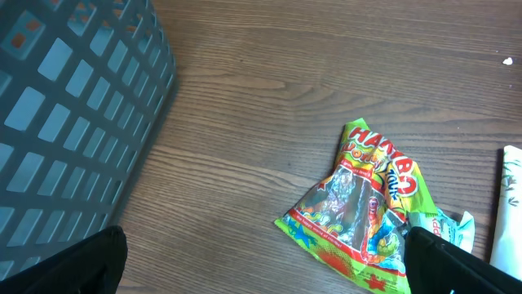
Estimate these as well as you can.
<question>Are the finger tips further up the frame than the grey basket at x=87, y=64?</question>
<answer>No.</answer>
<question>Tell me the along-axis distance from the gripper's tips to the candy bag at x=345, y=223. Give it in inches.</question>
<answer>Close to 5.3 in.</answer>
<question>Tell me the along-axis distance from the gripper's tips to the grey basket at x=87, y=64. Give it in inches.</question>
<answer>Close to 5.2 in.</answer>
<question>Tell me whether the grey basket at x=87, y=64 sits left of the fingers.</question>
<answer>Yes.</answer>
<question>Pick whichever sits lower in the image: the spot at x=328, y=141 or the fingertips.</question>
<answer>In the image, the fingertips appear lower than the spot at x=328, y=141.</answer>
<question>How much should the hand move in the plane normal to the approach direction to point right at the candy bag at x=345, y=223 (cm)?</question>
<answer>Move 8.4 cm right and 11.3 cm down.</answer>
